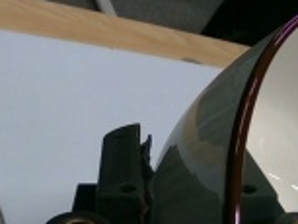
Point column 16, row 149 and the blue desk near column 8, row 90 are 58 mm apart.
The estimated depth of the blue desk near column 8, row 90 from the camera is 329 mm.
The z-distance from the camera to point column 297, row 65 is 159 mm.
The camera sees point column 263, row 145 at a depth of 172 mm.
